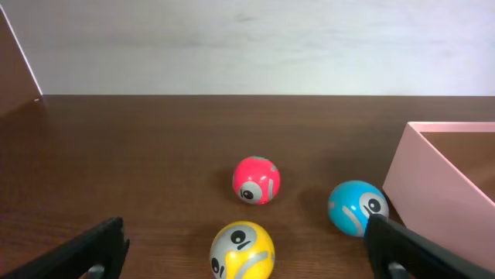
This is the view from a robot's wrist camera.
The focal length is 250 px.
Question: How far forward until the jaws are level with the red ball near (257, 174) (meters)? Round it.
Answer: 0.17 meters

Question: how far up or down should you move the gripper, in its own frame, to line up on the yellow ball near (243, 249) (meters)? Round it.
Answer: 0.10 meters down

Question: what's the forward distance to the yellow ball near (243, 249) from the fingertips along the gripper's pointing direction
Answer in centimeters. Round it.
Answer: 7 centimeters

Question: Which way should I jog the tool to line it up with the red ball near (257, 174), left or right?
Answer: right

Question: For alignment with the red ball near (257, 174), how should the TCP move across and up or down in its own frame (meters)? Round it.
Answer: 0.01 meters right / 0.09 meters down

